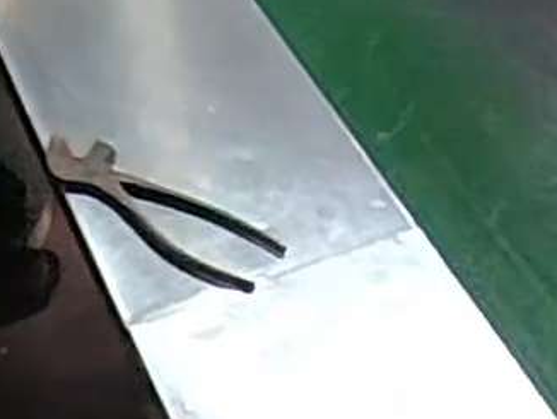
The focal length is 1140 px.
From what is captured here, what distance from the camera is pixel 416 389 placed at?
74.2 cm

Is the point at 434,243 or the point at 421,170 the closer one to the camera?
the point at 434,243

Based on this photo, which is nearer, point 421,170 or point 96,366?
point 421,170

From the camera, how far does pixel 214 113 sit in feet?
2.95

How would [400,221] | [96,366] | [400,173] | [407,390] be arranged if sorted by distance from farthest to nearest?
[96,366]
[400,173]
[400,221]
[407,390]

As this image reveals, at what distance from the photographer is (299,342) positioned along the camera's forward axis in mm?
759

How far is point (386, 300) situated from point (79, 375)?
2.841 feet

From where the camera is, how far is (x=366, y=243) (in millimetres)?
813

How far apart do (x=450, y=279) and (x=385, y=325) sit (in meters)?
0.07

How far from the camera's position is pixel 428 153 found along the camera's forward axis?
37.20 inches

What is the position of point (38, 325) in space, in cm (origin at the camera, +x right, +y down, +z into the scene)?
(-31.9, 15.4, 154.3)

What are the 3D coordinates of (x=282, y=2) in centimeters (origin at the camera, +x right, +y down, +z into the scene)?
(0.4, -21.6, 118.1)

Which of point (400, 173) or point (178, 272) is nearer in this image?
point (178, 272)

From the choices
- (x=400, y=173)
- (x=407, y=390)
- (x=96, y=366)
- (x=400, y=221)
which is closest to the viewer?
(x=407, y=390)

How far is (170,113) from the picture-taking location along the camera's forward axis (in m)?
0.90

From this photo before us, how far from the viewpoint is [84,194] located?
0.83 metres

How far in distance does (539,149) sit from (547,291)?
184 millimetres

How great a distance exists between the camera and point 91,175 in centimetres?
83.6

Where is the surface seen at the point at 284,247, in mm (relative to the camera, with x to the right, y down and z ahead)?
(4, 26, 808)

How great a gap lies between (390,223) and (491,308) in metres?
0.10

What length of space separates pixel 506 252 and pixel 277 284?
185mm

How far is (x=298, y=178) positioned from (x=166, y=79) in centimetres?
14.5

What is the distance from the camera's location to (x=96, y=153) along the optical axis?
33.33 inches
